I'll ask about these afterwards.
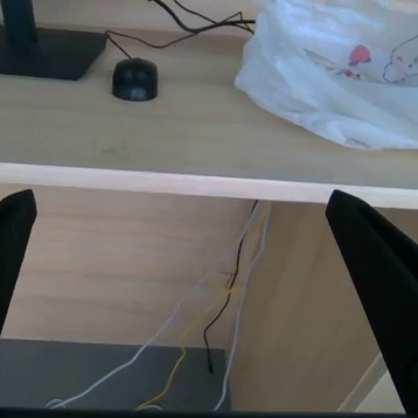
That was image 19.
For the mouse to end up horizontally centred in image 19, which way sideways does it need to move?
right
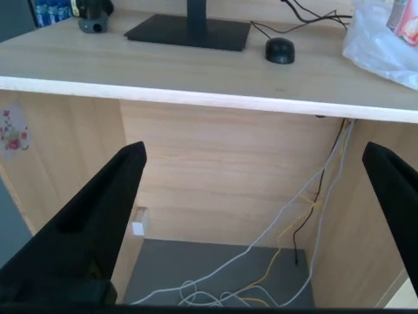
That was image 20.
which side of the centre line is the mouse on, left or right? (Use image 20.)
right
